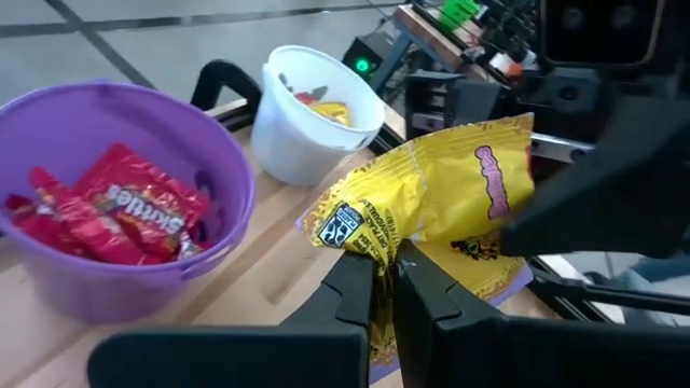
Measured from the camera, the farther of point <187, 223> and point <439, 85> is point <187, 223>.
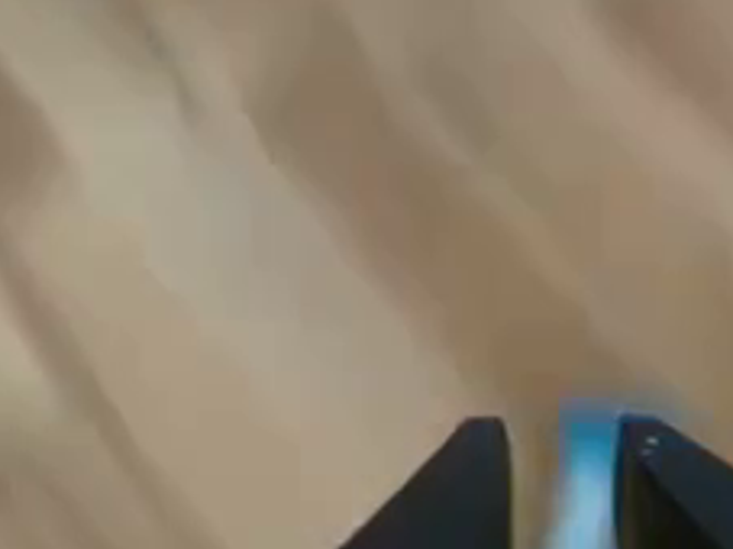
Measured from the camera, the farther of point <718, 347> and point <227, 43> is point <227, 43>.
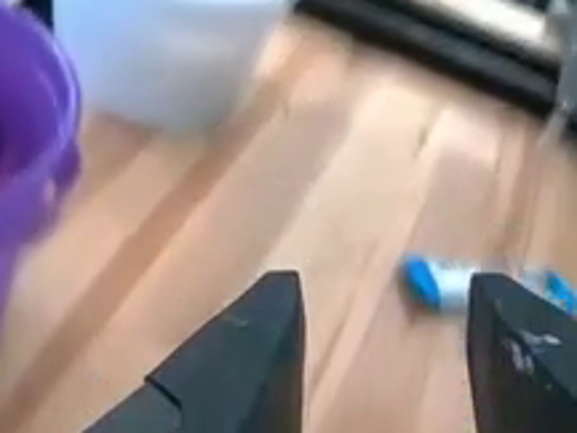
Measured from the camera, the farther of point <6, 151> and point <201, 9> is point <201, 9>.
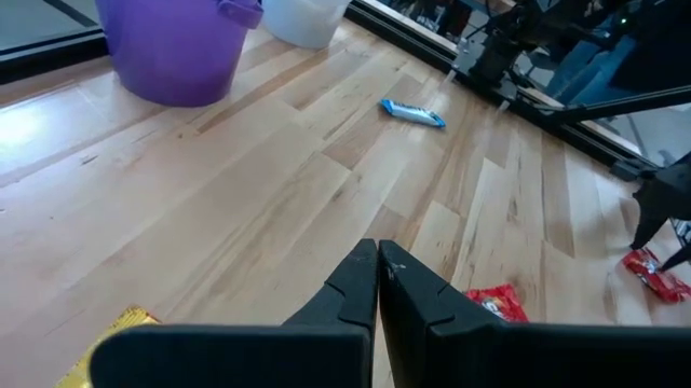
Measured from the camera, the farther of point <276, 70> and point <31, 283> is point <276, 70>.
